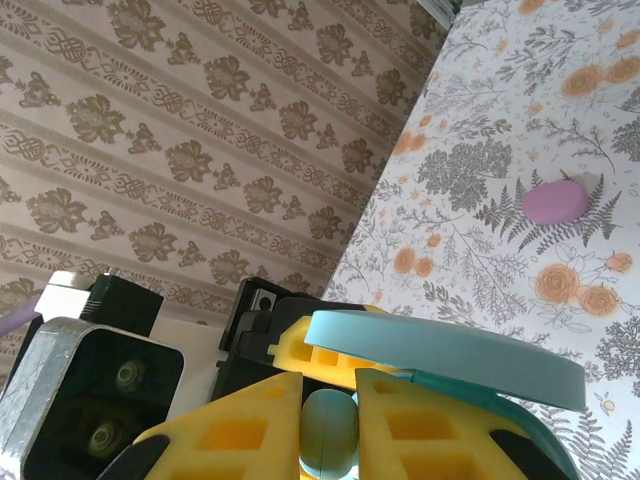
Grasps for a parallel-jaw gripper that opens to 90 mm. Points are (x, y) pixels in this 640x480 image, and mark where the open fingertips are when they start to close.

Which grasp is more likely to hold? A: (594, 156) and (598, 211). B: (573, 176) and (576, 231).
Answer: B

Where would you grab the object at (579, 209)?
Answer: [[554, 241], [556, 176]]

